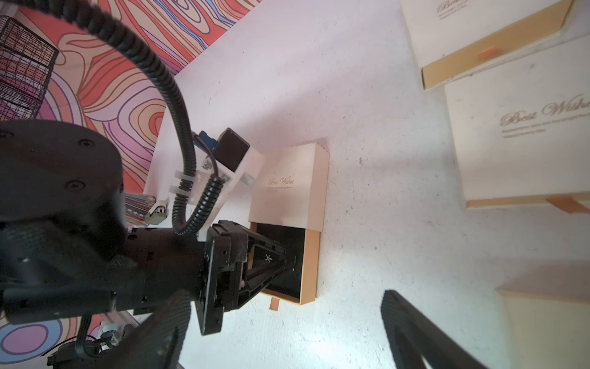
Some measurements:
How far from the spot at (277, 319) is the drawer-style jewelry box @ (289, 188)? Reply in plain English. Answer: approx 15.0 cm
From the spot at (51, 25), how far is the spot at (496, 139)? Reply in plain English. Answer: Best guess: 95.0 cm.
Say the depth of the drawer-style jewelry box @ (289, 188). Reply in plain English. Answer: About 25.5 cm from the camera.
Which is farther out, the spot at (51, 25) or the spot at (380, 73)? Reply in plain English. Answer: The spot at (51, 25) is deeper.
